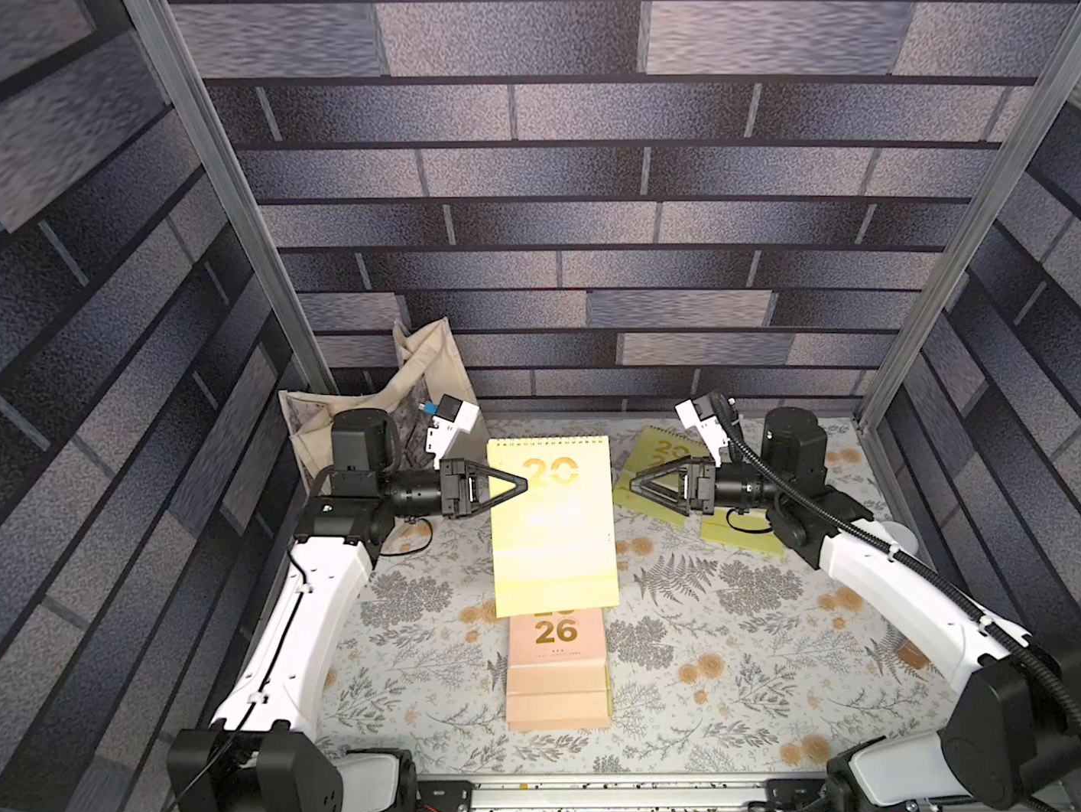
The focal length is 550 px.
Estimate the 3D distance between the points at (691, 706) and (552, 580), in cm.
35.1
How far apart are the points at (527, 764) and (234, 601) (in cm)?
54.1
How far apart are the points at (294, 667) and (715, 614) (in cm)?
69.3
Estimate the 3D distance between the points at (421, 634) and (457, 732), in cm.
17.0
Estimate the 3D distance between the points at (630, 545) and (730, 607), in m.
0.206
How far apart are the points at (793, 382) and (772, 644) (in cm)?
59.3
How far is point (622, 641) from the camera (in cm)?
91.4
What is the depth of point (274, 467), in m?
1.025
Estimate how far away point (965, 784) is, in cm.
47.1
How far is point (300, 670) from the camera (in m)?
0.439
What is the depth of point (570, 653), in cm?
86.0
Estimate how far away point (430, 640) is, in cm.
91.6
